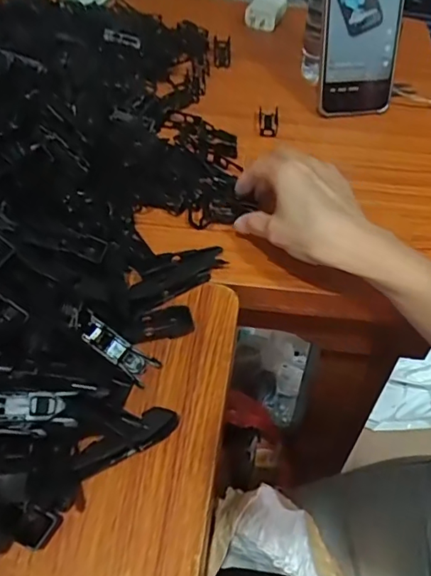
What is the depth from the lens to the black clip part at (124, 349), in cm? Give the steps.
Edge pixels: (78, 314), (146, 371)
True size across the line of sight ≈ 5.8 cm
Size in the image = sqrt((146 - 78)^2 + (371 - 314)^2) = 89 px
Focal length ≈ 520 px
Depth = focal length * true size / size in the image = 520 * 5.8 / 89 = 33.9 cm
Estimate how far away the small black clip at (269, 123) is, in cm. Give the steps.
Edge pixels: (275, 107), (275, 137)
True size across the line of sight ≈ 3.1 cm
Size in the image = 137 - 107 = 30 px
Depth = focal length * true size / size in the image = 520 * 3.1 / 30 = 53.7 cm
